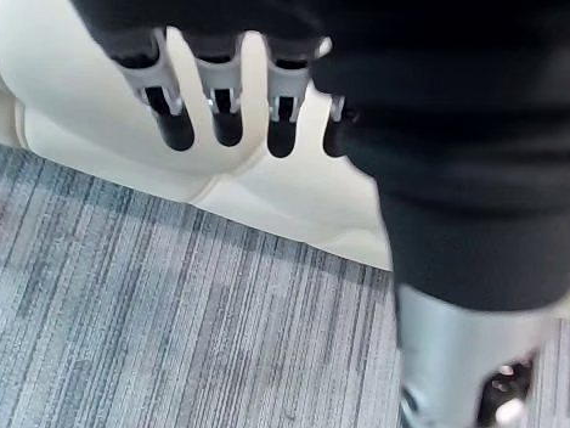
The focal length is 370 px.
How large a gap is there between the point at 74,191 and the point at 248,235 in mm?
267

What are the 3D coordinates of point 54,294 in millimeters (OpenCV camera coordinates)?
(-316, 111, 492)

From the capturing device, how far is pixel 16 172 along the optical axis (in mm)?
491

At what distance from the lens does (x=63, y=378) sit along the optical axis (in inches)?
19.14

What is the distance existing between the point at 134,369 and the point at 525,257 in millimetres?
561

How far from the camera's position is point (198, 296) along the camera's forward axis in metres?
0.573

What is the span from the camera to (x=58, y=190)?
509 millimetres

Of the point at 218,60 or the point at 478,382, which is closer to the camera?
the point at 478,382

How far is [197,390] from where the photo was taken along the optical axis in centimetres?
55.6

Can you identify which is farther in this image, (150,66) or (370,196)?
(370,196)

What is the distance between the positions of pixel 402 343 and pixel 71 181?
0.533m

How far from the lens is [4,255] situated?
1.556ft

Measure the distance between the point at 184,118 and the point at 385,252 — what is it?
0.329m

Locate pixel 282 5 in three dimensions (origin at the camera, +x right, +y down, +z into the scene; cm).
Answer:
(-0.1, -4.7, 8.4)

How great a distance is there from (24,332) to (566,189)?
589 mm

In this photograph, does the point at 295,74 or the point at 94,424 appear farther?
the point at 94,424

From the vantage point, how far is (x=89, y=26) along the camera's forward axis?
10.0cm

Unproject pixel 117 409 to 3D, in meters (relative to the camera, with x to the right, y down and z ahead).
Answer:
(-0.239, 0.277, 0.508)

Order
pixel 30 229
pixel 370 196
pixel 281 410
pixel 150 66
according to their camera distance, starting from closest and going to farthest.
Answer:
1. pixel 150 66
2. pixel 370 196
3. pixel 30 229
4. pixel 281 410

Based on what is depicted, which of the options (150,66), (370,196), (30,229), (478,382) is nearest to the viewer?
(478,382)

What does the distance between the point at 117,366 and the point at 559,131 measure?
0.581 metres

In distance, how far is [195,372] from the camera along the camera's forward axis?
1.829 ft

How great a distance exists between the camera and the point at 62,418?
48.0 cm
